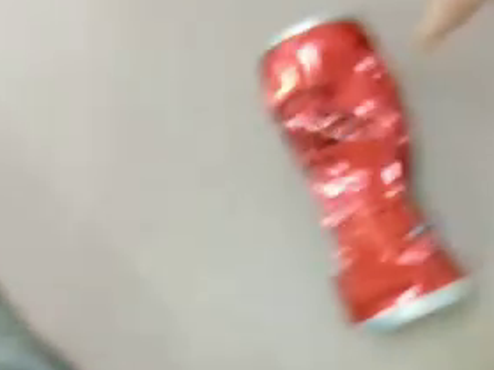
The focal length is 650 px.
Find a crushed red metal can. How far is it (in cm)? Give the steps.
Location: (356, 169)
Endpoints: (310, 189), (410, 152)
Span in pixels = sqrt((410 - 310)**2 + (189 - 152)**2) = 107 px
True span ~ 4.1 cm
Distance from the camera = focal length * true span / span in pixels = 650 * 4.1 / 107 = 24.9 cm
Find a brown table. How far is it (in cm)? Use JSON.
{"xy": [11, 36], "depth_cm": 33.2}
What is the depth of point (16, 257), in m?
0.31
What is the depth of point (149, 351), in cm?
29.3
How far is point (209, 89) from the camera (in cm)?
30.5
